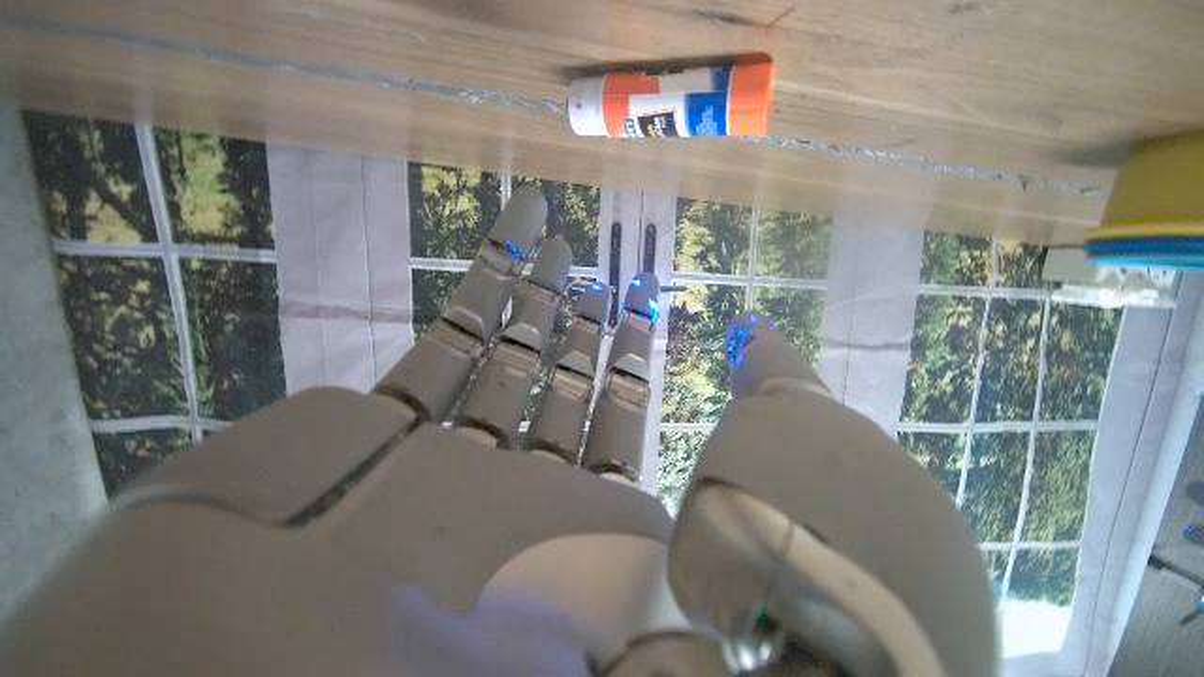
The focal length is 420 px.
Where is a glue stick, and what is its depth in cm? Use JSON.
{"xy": [691, 102], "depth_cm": 19.9}
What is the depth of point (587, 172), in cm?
45.9
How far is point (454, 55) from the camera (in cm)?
21.6
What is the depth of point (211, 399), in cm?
54.3
